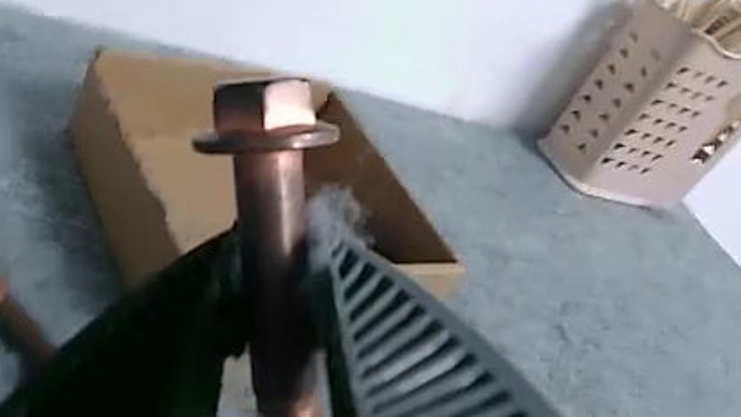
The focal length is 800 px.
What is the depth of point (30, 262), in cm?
32.1
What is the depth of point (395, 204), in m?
0.423
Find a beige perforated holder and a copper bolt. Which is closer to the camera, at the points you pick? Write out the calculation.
Beige perforated holder: at (665, 101), depth ≈ 65.1 cm
Copper bolt: at (266, 121), depth ≈ 11.2 cm
Compare the depths: 11.2 < 65.1
Closer: copper bolt
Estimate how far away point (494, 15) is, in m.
0.636
